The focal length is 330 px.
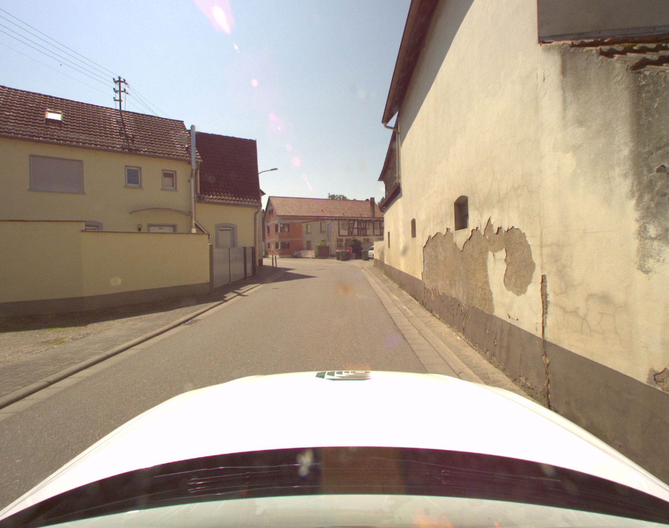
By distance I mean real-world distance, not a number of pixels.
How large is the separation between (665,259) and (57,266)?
11044 millimetres

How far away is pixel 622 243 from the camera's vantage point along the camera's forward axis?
2.04 m

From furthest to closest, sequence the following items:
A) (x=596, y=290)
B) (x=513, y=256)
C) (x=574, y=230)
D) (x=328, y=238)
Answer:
(x=328, y=238) > (x=513, y=256) > (x=574, y=230) > (x=596, y=290)

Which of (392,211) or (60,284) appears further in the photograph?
(392,211)

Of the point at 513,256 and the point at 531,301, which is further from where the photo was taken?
the point at 513,256

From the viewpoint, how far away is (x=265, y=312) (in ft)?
26.7

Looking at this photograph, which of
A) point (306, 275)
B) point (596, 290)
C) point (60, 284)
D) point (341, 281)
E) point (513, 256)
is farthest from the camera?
point (306, 275)

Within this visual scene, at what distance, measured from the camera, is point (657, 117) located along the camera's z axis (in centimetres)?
174

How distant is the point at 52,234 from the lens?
8.42 metres

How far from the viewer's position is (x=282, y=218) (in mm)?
54945

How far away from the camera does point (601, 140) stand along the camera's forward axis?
83.1 inches

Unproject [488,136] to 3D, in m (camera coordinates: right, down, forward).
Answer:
(1.79, -1.48, 3.79)

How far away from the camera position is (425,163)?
7010 mm

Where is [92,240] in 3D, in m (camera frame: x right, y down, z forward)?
(-6.38, -0.63, 8.86)

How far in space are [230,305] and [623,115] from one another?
921 cm

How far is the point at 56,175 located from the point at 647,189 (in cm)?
1777

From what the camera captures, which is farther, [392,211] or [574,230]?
[392,211]

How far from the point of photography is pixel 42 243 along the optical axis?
27.4 ft

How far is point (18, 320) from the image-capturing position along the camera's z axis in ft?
25.7

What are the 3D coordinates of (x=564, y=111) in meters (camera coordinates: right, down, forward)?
(1.75, -1.15, 2.44)

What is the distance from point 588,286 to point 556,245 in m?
0.43

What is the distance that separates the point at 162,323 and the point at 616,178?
7.80 m

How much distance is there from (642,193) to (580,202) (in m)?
0.49
